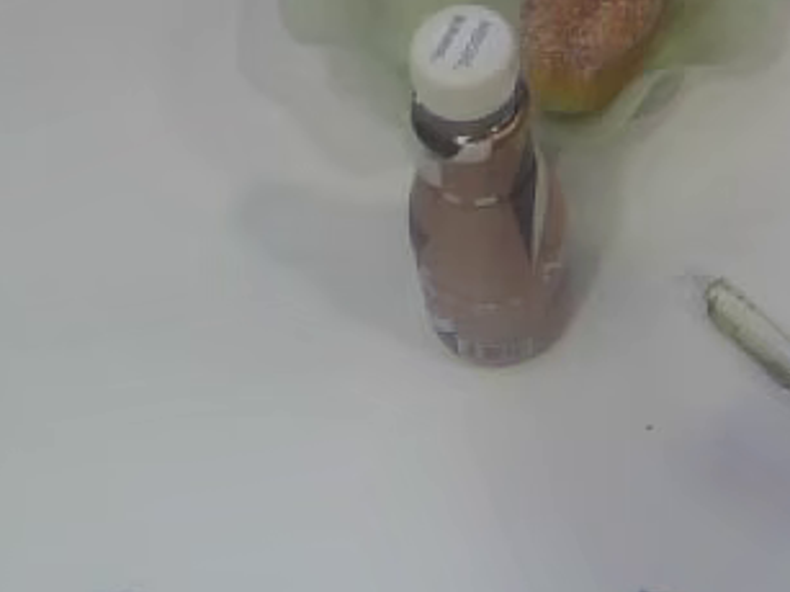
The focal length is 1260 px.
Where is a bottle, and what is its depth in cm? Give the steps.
Position in the image: (490, 212)
Opposite edges: (413, 185), (551, 185)
Apparent size = 551 - 413 = 138 px
Real size ~ 4.7 cm
Depth = focal length * real size / apparent size = 1260 * 4.7 / 138 = 42.9 cm
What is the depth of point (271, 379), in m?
0.523
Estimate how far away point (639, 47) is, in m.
0.523
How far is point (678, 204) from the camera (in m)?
0.525
